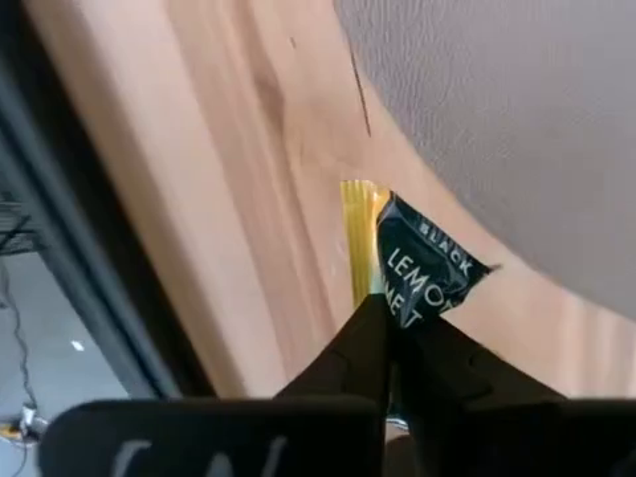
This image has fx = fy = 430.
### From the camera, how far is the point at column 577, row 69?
10.6 centimeters

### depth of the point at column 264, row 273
16.2 centimeters

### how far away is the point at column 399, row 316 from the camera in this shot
8.6 centimeters

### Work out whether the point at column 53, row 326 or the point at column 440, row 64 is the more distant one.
The point at column 53, row 326

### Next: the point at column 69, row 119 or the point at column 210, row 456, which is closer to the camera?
The point at column 210, row 456

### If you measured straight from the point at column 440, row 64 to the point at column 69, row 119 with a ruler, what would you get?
11.4 centimeters

